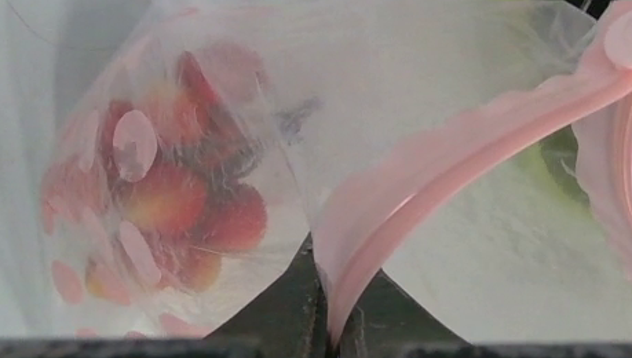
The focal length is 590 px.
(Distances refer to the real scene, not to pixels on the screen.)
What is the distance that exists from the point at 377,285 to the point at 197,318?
0.28 meters

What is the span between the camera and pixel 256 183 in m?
0.35

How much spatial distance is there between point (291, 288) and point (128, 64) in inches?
11.53

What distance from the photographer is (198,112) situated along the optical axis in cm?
34.7

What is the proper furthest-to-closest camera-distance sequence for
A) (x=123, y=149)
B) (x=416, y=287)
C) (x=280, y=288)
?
(x=416, y=287) > (x=123, y=149) > (x=280, y=288)

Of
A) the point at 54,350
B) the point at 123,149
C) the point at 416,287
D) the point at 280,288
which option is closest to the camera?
the point at 54,350

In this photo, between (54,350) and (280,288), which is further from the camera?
(280,288)

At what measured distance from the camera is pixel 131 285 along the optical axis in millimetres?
357

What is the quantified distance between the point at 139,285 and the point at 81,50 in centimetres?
15.1

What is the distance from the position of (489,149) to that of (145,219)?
0.27 meters

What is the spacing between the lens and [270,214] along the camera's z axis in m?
0.36

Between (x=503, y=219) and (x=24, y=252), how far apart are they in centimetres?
32.4

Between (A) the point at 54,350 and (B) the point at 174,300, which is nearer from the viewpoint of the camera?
(A) the point at 54,350

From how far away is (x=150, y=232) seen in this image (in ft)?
1.13

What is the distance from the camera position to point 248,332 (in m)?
0.08

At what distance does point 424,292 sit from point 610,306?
6.23 inches

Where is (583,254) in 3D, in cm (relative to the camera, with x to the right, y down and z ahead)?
(20.7, 5.8, 45.1)

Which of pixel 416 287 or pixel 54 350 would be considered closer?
pixel 54 350

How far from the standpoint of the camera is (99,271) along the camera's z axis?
359 millimetres

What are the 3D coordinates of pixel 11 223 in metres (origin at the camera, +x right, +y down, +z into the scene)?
(-0.187, 0.027, 0.372)

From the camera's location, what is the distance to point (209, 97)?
0.35 m

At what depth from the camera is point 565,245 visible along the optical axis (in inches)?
17.63

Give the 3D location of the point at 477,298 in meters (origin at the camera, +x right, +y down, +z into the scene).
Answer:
(0.119, 0.088, 0.436)
